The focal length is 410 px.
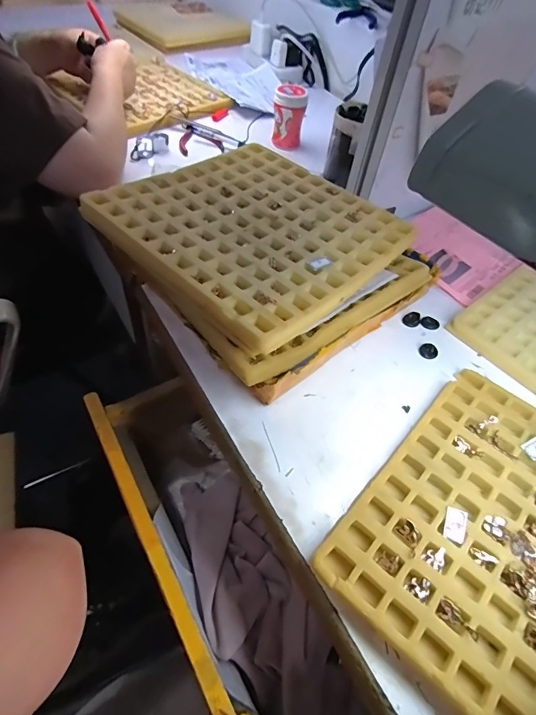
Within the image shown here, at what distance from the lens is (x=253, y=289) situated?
0.361m

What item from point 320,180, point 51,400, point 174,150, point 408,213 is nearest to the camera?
point 320,180

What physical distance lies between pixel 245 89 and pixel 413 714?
1005 millimetres

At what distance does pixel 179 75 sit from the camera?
2.760 feet

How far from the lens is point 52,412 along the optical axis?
90.8 cm

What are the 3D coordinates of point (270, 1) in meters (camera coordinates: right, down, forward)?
(0.005, -0.755, 0.862)

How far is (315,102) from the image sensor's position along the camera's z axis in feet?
2.857

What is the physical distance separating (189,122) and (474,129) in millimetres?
641

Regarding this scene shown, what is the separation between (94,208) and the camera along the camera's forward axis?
400mm

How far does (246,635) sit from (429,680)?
15.3 centimetres

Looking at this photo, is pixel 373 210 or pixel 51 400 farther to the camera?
pixel 51 400

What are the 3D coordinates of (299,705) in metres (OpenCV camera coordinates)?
(0.026, 0.290, 0.339)

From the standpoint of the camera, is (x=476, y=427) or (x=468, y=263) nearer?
(x=476, y=427)

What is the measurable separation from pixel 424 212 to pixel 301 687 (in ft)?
1.935

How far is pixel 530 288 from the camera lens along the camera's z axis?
500 mm

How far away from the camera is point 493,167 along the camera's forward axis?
22.1cm

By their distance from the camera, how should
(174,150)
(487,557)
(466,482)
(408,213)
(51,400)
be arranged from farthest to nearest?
(51,400) > (174,150) > (408,213) > (466,482) > (487,557)

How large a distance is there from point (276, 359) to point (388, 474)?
134mm

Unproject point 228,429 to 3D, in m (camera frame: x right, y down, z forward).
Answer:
(-0.035, 0.065, 0.365)

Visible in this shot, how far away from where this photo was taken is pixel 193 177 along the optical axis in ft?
1.559

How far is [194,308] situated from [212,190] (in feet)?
0.603

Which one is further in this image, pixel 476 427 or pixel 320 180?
pixel 320 180

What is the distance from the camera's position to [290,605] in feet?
1.211
